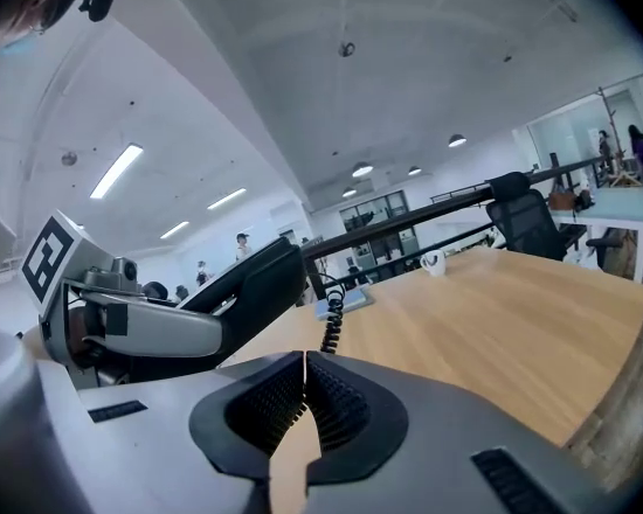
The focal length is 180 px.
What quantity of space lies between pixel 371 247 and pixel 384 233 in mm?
6115

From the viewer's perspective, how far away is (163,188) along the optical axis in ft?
10.38

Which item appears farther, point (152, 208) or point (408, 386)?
point (152, 208)

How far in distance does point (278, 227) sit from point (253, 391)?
538.5cm

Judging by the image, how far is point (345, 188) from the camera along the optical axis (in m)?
6.02

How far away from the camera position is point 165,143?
83.18 inches

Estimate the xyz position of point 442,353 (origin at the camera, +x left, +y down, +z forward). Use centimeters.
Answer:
(-25.9, 20.0, 30.7)

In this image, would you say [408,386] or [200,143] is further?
[200,143]

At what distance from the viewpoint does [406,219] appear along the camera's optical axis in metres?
0.91

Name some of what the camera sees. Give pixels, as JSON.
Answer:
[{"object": "handset", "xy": [242, 291]}]

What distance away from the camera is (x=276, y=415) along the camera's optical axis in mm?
71

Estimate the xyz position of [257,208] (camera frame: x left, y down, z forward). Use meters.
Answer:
(1.916, -1.485, 5.085)

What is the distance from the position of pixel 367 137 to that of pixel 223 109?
3.92 m

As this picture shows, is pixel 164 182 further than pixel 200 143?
Yes

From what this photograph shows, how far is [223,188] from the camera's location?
431.2 cm

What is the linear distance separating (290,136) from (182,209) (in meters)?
3.83

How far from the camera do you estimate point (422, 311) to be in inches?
18.81

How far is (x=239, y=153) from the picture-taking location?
3488mm
